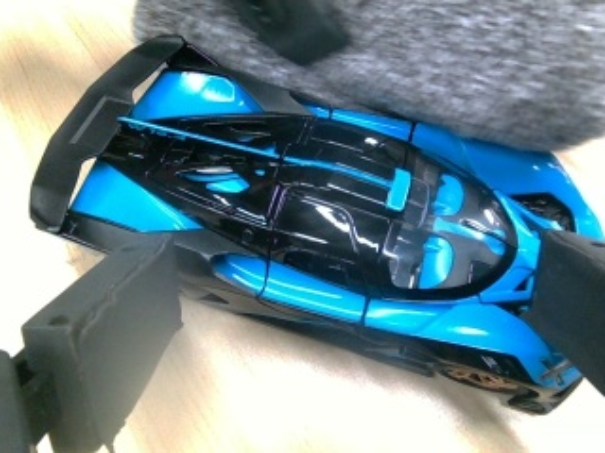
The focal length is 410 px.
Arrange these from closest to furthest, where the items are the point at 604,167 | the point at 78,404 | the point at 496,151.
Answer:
the point at 78,404
the point at 496,151
the point at 604,167

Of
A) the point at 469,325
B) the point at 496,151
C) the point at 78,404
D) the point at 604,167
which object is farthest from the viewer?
the point at 604,167

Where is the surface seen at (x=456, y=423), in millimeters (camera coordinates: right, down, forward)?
(39, 50, 102)

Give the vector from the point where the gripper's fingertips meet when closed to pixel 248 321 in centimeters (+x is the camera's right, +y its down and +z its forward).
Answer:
(-2.8, 2.0, 0.5)

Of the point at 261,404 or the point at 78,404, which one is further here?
the point at 261,404

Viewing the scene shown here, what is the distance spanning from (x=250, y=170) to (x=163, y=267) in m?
0.03

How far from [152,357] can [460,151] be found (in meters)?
0.09

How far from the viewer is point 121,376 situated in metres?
0.07

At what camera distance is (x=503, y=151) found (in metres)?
0.11

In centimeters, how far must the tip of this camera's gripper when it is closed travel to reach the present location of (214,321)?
4.3

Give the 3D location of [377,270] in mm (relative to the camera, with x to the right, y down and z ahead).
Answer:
(17, 10, 91)

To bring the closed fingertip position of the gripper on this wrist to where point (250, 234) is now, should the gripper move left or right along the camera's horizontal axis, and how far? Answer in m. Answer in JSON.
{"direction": "left", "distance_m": 0.025}

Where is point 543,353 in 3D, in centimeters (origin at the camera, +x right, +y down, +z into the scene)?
(4.9, 2.6, 8.2)

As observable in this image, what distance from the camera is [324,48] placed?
0.12 metres

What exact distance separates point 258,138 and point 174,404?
0.235 ft

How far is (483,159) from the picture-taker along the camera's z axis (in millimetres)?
109

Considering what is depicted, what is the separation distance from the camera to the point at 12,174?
144 mm

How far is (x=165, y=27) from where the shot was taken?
12.8 centimetres

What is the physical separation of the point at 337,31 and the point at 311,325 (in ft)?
0.26

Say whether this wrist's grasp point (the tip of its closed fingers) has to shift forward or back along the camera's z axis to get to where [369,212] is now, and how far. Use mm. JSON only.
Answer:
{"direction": "back", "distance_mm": 20}

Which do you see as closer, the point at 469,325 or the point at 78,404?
the point at 78,404

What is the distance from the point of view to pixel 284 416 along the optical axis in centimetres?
10.5

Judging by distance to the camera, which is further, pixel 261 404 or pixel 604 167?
pixel 604 167

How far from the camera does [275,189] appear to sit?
9.6 cm

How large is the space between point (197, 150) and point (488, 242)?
7.5cm

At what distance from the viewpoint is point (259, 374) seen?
11.0cm

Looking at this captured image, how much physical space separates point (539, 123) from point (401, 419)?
3.25 inches
